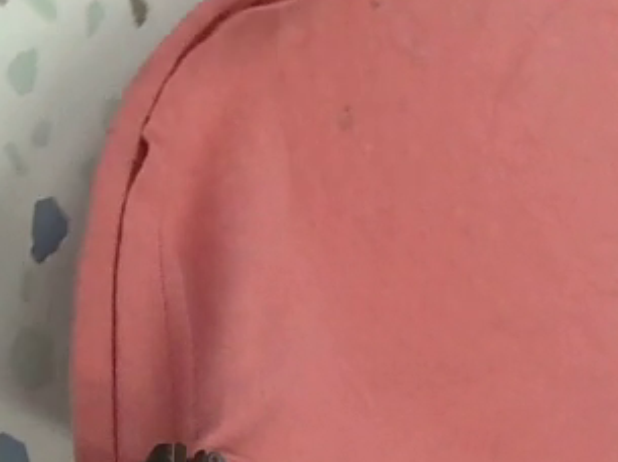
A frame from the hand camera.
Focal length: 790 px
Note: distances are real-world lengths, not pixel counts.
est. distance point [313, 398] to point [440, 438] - 7.9cm.
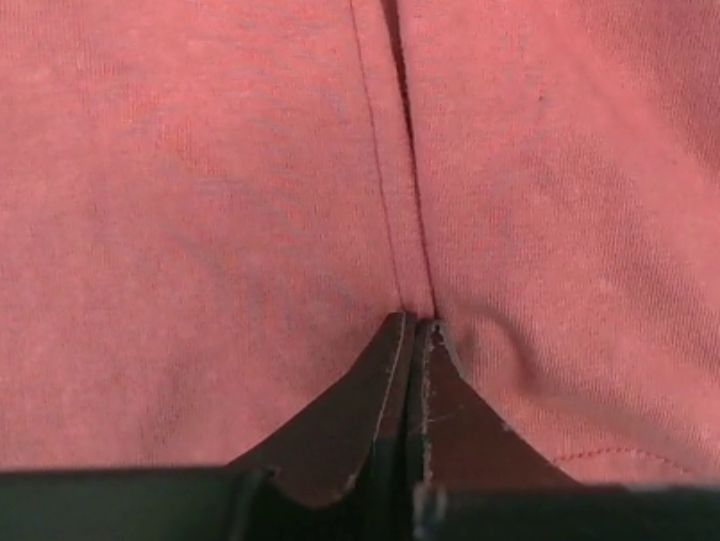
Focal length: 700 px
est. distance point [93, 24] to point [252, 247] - 5.3cm.
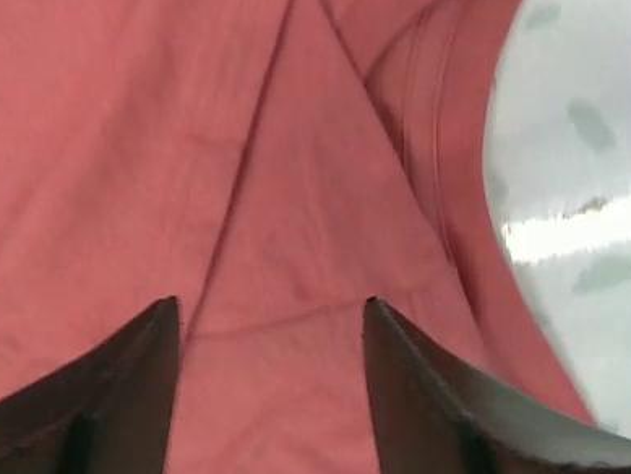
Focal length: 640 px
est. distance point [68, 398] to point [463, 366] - 6.0cm.
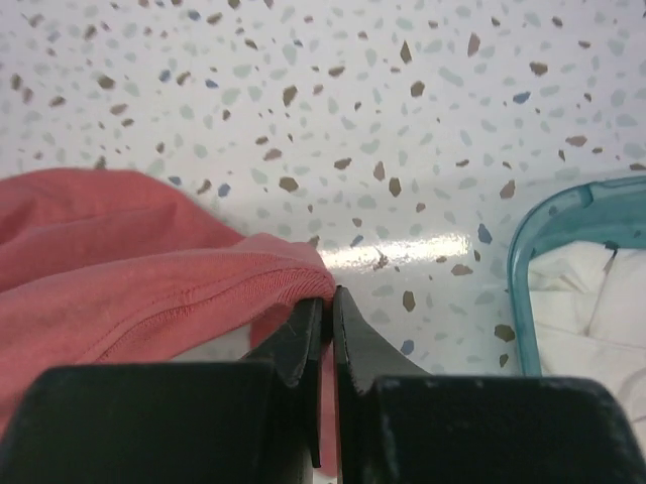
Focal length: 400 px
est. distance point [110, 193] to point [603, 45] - 54.7cm.
